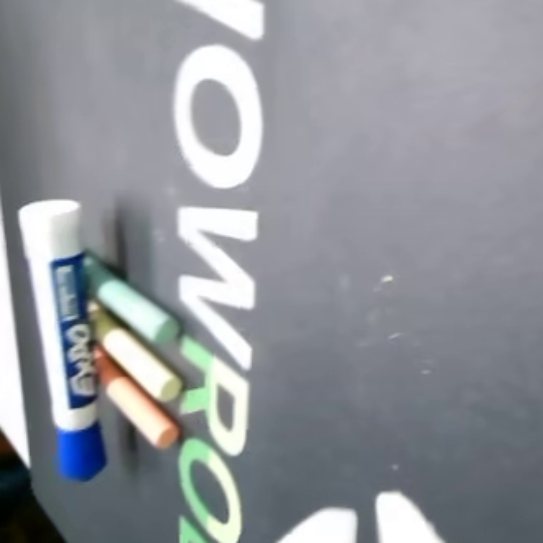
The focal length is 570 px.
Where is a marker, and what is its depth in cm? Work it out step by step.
Pixel: (63, 336)
Edges: (42, 343), (91, 338)
Size in the image = sqrt((91 - 42)^2 + (343 - 338)^2) = 49 px
Physical size ≈ 1.8 cm
Depth = focal length * physical size / size in the image = 570 * 1.8 / 49 = 20.9 cm
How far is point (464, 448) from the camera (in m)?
0.123
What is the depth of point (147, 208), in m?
0.198
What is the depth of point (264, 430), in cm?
17.5
